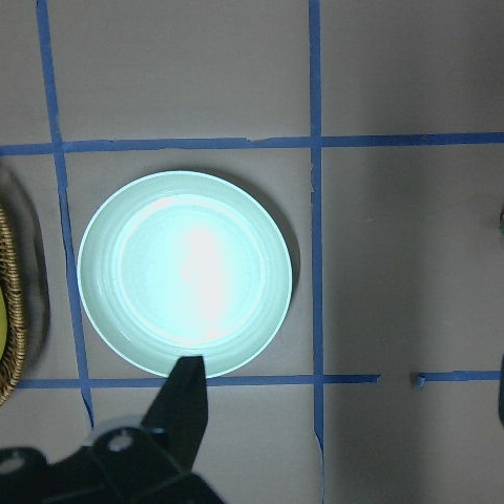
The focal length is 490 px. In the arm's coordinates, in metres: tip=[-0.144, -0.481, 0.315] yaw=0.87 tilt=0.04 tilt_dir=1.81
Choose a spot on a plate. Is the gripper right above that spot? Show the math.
Plate: at (186, 272)
Spot straight below the gripper: (328, 233)
Gap right in the image ≈ -0.137 m
Gap up in the image ≈ -0.035 m
Image right, in the arm's axes = (cos(yaw), sin(yaw)) = (cos(0.87), sin(0.87)) = (0.645, 0.764)
Image up, in the arm's axes = (-sin(yaw), cos(yaw)) = (-0.764, 0.645)
Move = gap right · image right + gap up · image up = -0.137 · (0.645, 0.764) + (-0.035) · (-0.764, 0.645) = (-0.062, -0.127) m
Target = tip + move = (-0.144, -0.481) + (-0.062, -0.127) = (-0.206, -0.608) m
Distance to move = √((-0.062)² + (-0.127)²) = 0.141 m
Lined up (within 0.02 m)? 0.141 ≥ 0.02, so no
